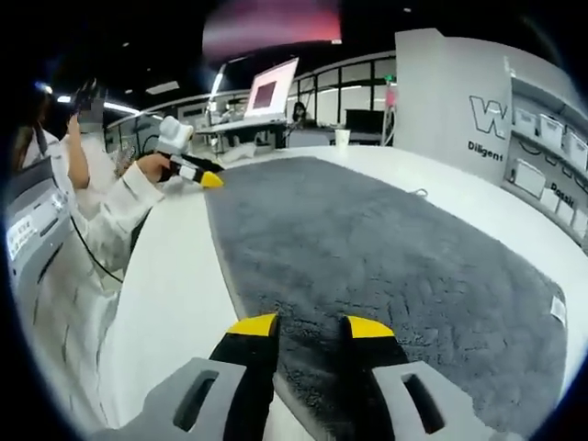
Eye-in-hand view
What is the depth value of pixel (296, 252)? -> 185 mm
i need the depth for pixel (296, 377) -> 86 mm
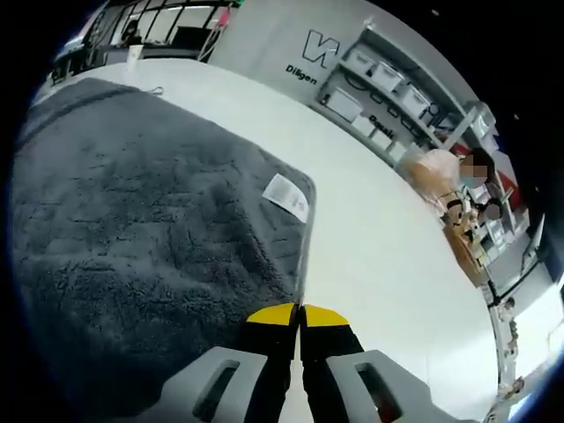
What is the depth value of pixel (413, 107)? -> 1367 mm
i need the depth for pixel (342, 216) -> 237 mm
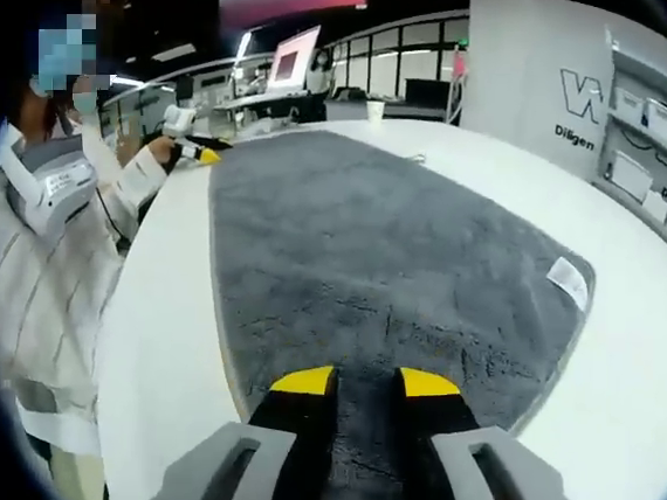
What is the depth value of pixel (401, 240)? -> 213 mm
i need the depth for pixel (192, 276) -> 188 mm
